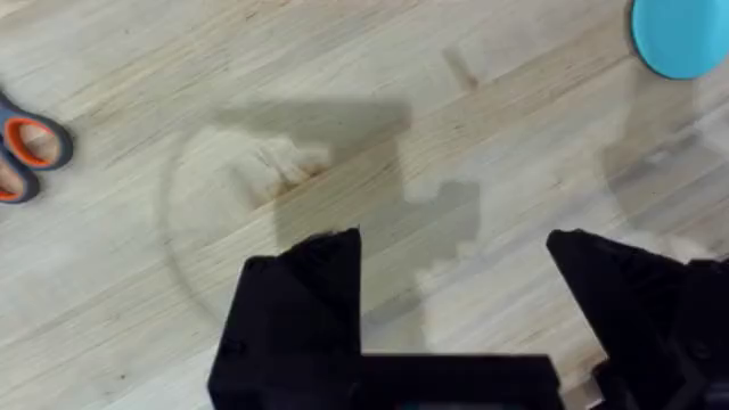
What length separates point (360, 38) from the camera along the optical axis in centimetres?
37.0

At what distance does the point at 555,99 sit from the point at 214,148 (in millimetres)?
323

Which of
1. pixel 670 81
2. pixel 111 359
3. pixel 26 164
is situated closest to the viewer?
pixel 26 164

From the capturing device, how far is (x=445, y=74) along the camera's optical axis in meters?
0.384

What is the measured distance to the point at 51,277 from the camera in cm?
35.9

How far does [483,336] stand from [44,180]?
1.394 feet

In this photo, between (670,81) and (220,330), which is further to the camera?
(670,81)

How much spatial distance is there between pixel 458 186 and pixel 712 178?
277mm

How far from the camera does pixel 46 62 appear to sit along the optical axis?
339 mm

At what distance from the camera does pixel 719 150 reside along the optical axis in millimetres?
432

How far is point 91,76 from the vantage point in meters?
0.345

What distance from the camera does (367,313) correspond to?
400mm

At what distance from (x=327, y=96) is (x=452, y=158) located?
0.131m

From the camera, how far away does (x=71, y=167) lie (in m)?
0.351

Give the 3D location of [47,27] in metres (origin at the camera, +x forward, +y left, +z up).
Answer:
(0.337, 0.255, 0.147)

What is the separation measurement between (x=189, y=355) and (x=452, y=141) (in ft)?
1.035

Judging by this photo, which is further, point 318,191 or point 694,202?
point 694,202

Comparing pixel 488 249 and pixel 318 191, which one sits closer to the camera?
pixel 318 191

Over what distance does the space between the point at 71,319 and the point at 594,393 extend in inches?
20.44

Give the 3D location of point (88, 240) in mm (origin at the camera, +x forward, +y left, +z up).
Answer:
(359, 236, -27)

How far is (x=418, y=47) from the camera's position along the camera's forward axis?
1.240 ft

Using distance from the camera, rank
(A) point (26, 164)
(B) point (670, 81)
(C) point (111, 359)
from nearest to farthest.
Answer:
(A) point (26, 164), (C) point (111, 359), (B) point (670, 81)

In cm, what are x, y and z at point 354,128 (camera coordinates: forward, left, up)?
(37.9, 0.6, 7.4)
